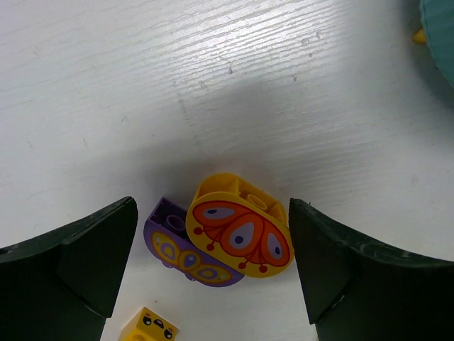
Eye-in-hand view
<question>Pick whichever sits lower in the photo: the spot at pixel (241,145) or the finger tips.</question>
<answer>the finger tips</answer>
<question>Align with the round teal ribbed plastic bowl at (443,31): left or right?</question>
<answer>right</answer>
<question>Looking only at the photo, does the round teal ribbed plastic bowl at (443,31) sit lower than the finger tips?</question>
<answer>no</answer>
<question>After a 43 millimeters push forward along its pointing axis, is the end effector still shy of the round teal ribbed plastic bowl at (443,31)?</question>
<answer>no</answer>
